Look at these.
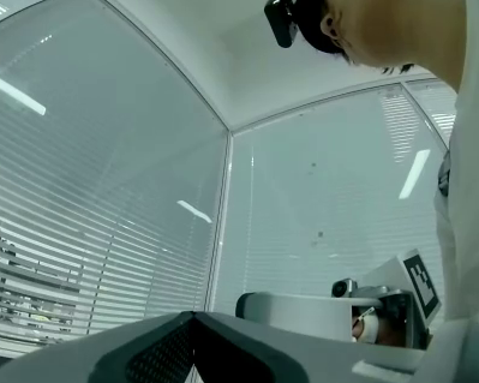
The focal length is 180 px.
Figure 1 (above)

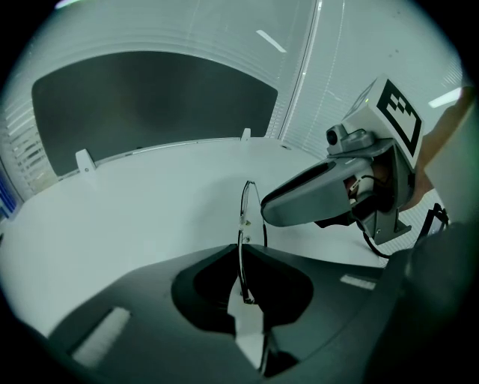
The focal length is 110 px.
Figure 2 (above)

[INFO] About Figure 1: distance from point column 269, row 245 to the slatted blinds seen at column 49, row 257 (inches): 31.5
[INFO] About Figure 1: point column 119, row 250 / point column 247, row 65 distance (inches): 78.8
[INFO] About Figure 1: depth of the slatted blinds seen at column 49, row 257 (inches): 10.2
